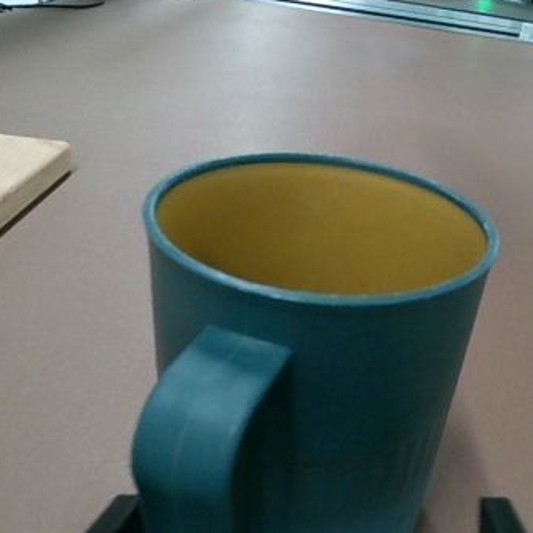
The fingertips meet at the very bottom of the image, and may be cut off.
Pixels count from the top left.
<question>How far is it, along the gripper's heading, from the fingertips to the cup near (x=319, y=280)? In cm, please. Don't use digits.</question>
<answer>three centimetres</answer>
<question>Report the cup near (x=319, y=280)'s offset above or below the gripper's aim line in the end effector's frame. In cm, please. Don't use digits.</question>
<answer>six centimetres up</answer>
